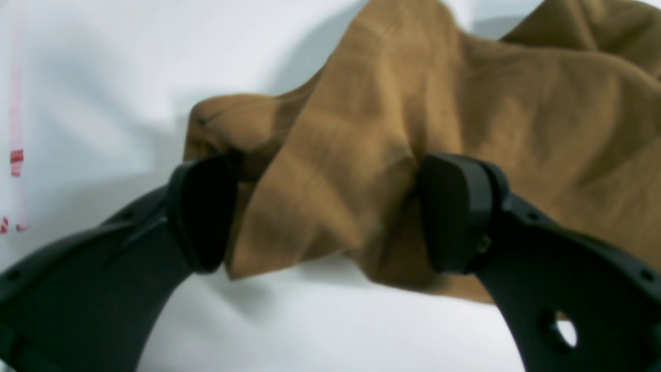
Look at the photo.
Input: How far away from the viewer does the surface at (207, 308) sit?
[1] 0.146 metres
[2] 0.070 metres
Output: 1
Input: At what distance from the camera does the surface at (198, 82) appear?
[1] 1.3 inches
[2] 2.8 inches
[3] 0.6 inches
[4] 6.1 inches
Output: 4
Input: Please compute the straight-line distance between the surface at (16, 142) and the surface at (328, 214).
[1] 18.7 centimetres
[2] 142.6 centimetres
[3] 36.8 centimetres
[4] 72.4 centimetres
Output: 1
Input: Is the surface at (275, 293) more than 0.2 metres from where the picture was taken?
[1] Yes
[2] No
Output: 2
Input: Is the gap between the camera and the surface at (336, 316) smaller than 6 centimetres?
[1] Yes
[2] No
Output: 2
